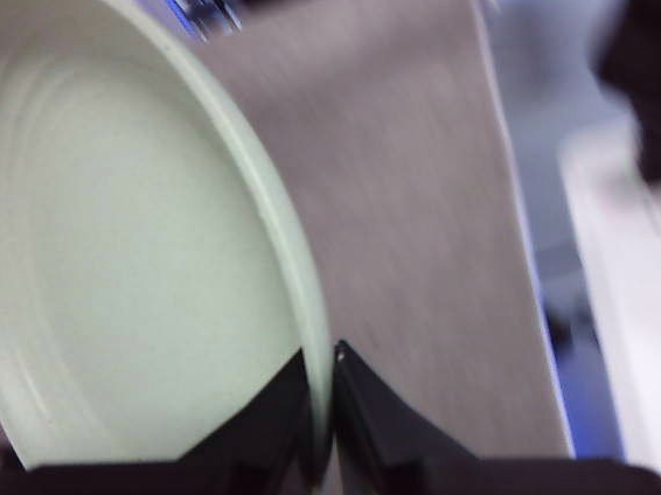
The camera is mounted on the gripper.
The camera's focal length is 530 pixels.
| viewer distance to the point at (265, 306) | 0.14m |
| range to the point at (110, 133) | 0.16m |
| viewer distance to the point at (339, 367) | 0.11m |
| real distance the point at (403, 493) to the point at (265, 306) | 0.08m |
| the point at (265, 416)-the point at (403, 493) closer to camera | the point at (403, 493) |
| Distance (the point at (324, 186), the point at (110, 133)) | 0.39m |
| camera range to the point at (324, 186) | 0.54m |
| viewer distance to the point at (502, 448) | 0.35m |
